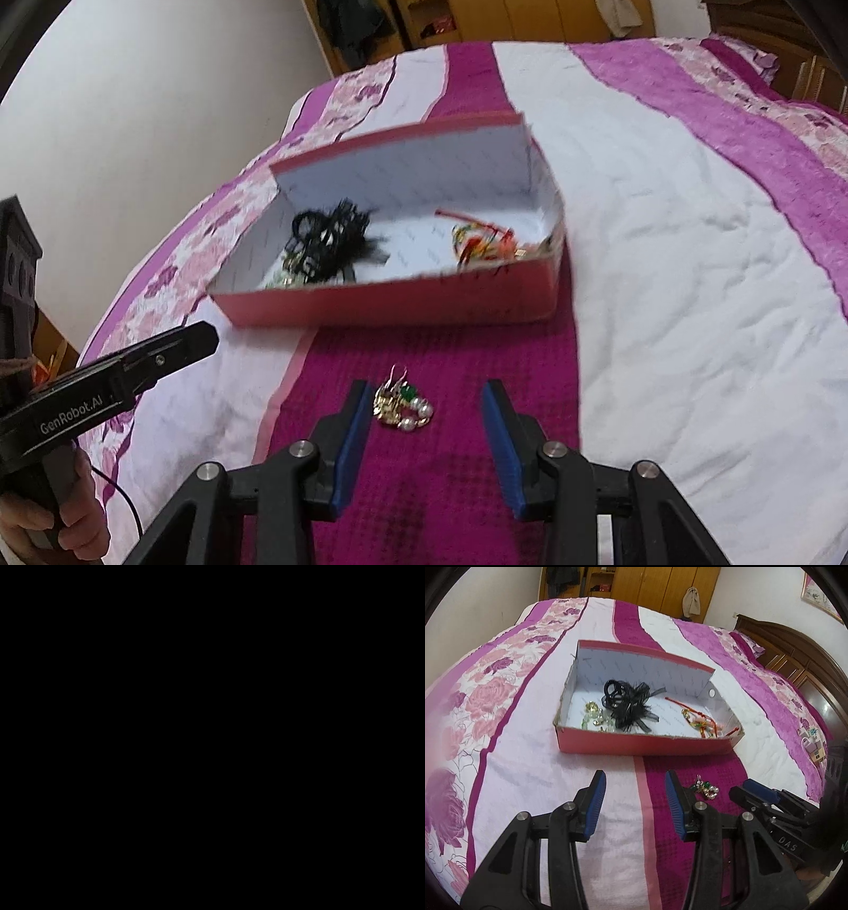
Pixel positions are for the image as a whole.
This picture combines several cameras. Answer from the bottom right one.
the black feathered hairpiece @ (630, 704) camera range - 8.6 in
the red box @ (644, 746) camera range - 7.3 in
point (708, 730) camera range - 10.7 in
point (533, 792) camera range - 5.5 in
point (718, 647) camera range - 37.8 in
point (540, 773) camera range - 6.2 in
